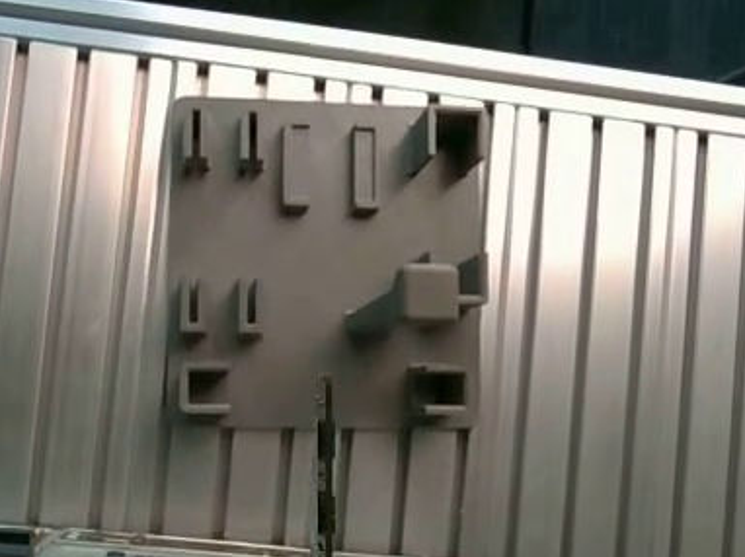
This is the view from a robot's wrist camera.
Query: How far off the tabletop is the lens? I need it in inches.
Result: 20.0
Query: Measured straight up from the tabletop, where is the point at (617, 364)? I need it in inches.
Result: 0.0
